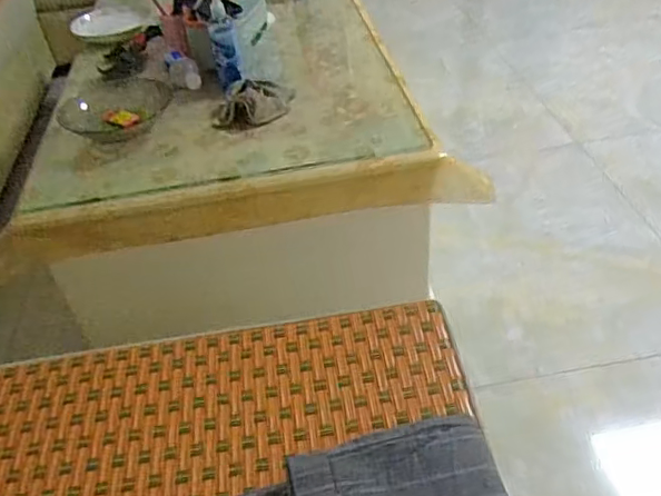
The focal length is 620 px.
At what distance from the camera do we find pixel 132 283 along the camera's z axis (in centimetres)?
128.2

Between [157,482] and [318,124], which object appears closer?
[157,482]

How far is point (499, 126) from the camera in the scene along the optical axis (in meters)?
2.200

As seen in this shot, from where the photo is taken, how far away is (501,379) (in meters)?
1.329

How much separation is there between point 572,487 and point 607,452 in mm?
110

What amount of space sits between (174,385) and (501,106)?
1835 millimetres

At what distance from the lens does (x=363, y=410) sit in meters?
0.741

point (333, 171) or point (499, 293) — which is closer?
point (333, 171)

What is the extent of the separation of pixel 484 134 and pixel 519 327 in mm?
966

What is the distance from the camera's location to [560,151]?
6.441ft

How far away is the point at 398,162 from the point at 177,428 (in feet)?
1.905

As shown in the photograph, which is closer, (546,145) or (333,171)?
(333,171)

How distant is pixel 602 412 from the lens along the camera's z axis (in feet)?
4.106

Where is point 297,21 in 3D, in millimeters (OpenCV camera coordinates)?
(-85, -585, 1611)

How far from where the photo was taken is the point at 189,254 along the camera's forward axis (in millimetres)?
1330

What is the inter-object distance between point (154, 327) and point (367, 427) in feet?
2.360

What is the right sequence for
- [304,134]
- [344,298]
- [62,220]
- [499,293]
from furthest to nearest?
1. [499,293]
2. [344,298]
3. [304,134]
4. [62,220]

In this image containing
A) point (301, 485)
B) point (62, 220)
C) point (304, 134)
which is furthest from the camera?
point (304, 134)

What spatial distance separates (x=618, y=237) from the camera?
63.79 inches

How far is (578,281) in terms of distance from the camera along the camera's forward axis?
1.536 meters

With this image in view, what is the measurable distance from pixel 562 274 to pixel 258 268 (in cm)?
76.4

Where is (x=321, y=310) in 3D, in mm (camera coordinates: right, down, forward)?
(-21, 139, 1376)

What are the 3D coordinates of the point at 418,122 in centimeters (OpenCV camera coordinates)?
(16.8, -23.8, 118.4)
